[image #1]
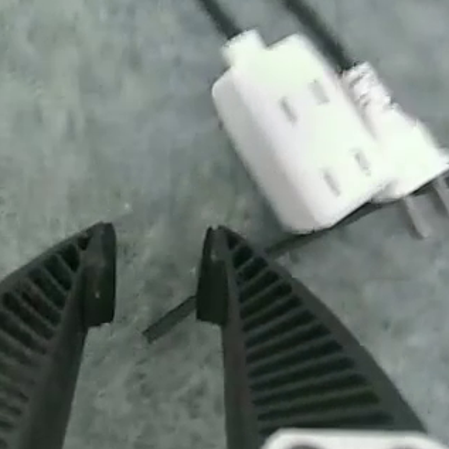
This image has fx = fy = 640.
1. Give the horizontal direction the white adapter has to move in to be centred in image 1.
left
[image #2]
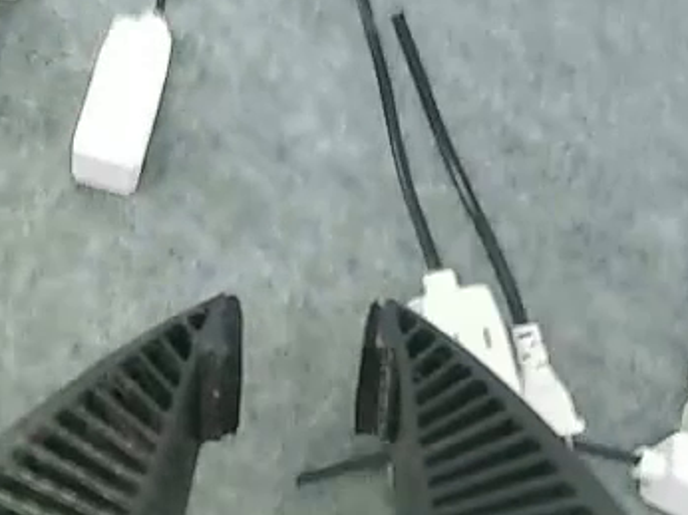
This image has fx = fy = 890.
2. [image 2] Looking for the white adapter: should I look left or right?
left
